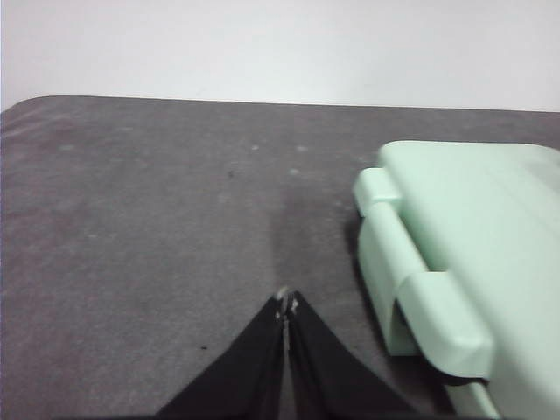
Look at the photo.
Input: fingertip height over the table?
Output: The fingertips are 12.3 centimetres off the table.
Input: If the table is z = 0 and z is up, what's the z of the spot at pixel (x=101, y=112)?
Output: Relative to the table, the height of the spot at pixel (x=101, y=112) is 0.0 centimetres.
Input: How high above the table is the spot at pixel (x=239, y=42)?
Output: Measured up from the table, the spot at pixel (x=239, y=42) is at 9.4 centimetres.
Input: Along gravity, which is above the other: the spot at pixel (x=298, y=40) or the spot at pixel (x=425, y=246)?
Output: The one that's higher is the spot at pixel (x=298, y=40).
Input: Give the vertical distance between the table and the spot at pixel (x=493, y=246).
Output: Relative to the table, the height of the spot at pixel (x=493, y=246) is 8.7 centimetres.
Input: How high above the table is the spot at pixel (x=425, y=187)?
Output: Relative to the table, the height of the spot at pixel (x=425, y=187) is 8.5 centimetres.
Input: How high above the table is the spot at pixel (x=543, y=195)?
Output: Measured up from the table, the spot at pixel (x=543, y=195) is at 8.7 centimetres.
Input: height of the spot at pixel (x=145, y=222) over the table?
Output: Relative to the table, the height of the spot at pixel (x=145, y=222) is 0.0 centimetres.
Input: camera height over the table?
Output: The lens's height over the table is 21.4 centimetres.
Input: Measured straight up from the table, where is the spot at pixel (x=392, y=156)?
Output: Relative to the table, the height of the spot at pixel (x=392, y=156) is 8.4 centimetres.
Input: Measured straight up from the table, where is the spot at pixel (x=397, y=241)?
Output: Measured up from the table, the spot at pixel (x=397, y=241) is at 7.1 centimetres.
